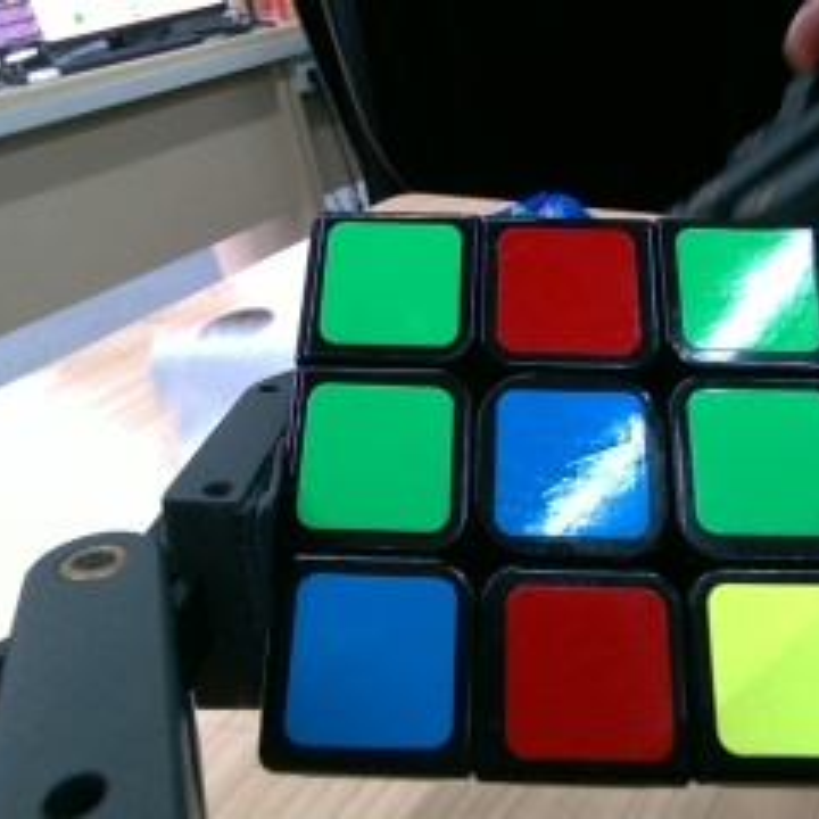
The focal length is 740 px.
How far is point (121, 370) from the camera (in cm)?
45.2
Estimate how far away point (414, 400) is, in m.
0.080
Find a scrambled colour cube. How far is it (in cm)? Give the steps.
Pixel: (575, 496)
Edge pixels: (582, 778), (591, 218)
Apparent size = sqrt((591 - 582)^2 + (778 - 218)^2) = 560 px
True size: about 5.9 cm
Depth = focal length * true size / apparent size = 740 * 5.9 / 560 = 7.8 cm
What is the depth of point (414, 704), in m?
0.068
